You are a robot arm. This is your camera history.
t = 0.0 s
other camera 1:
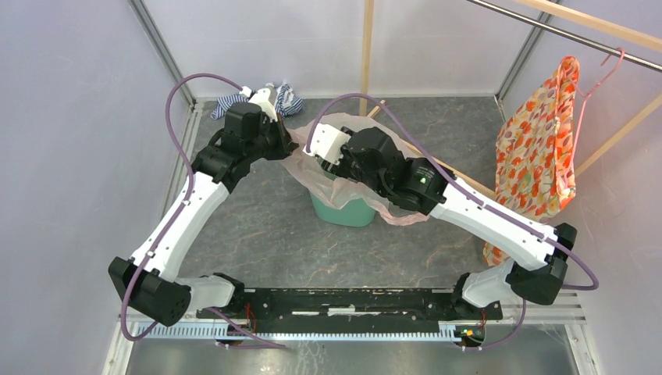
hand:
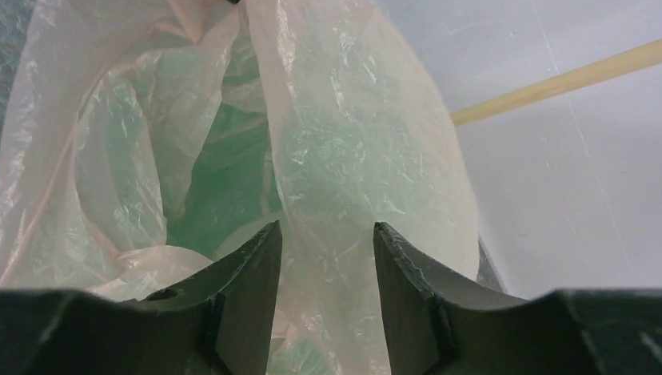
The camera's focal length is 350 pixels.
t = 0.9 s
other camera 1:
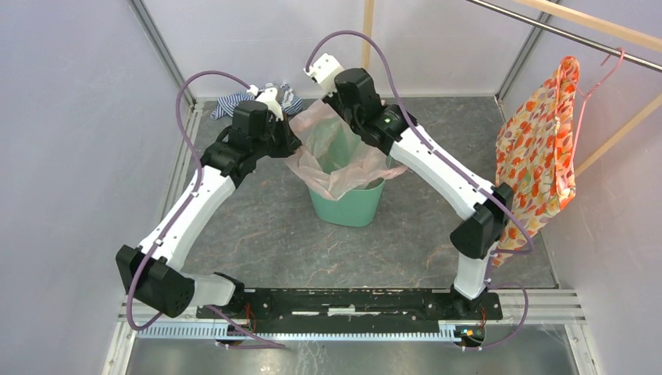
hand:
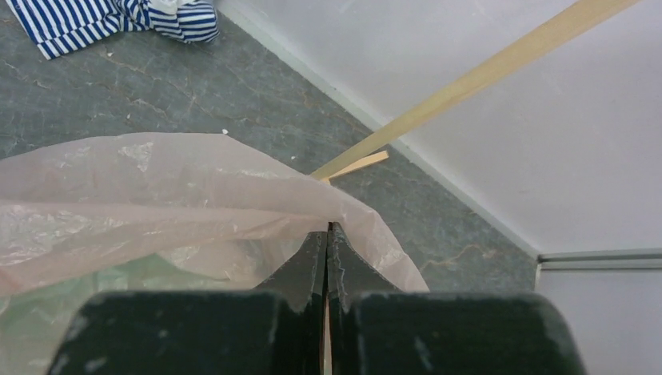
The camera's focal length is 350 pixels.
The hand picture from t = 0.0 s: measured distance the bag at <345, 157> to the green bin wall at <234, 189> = 192 millimetres
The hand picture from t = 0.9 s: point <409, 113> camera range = 281 millimetres
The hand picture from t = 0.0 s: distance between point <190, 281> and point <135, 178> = 86 millimetres
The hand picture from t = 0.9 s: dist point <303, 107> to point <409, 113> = 265 millimetres
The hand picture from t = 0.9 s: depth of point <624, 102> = 393 millimetres
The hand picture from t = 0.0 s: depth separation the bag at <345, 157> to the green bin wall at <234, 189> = 167 millimetres
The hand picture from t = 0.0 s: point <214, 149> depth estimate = 288 millimetres
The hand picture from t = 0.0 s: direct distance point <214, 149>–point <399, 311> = 235 millimetres
